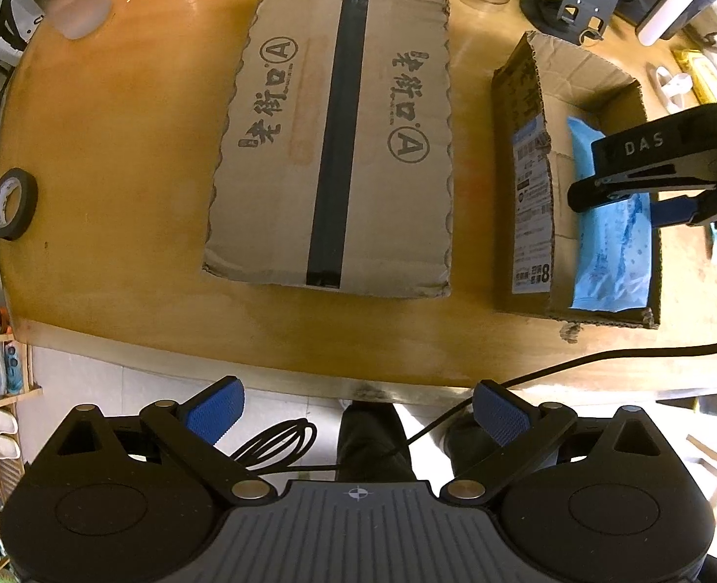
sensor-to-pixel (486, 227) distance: 279 mm
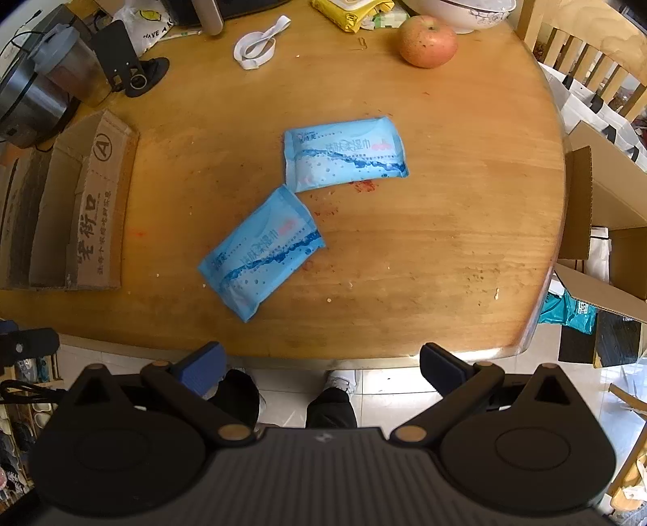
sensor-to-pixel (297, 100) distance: 322 mm
